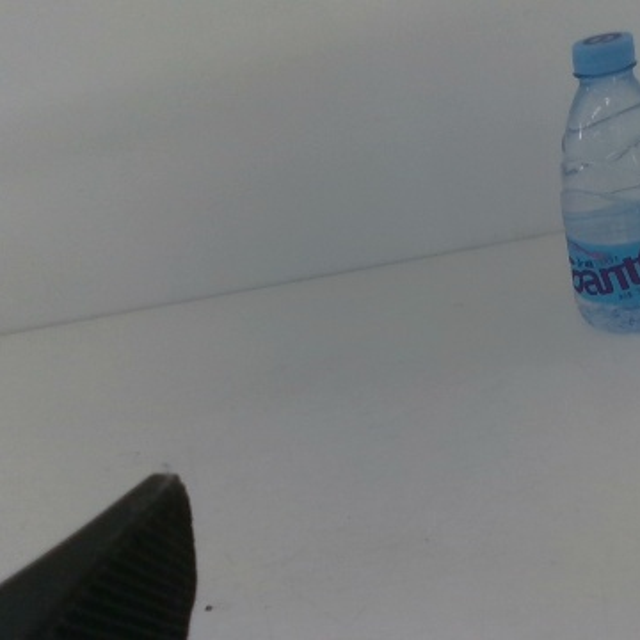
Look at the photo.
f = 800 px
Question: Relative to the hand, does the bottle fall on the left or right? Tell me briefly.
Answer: Right for the bottle.

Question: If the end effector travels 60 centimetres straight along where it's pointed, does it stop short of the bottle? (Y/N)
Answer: N

